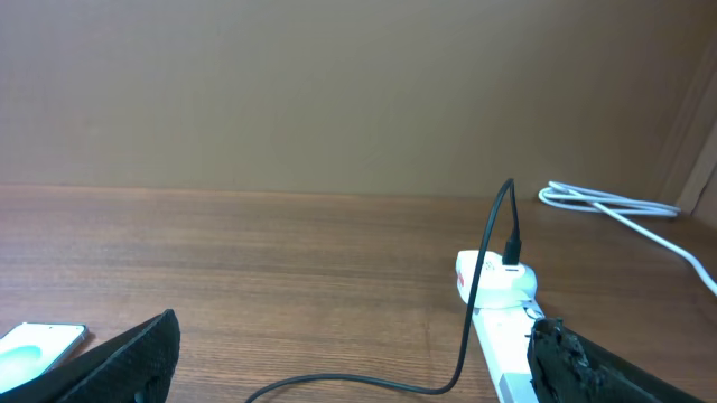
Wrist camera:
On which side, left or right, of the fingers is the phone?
left
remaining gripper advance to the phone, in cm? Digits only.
16.0
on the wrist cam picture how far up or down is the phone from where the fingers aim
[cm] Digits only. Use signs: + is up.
-17.5
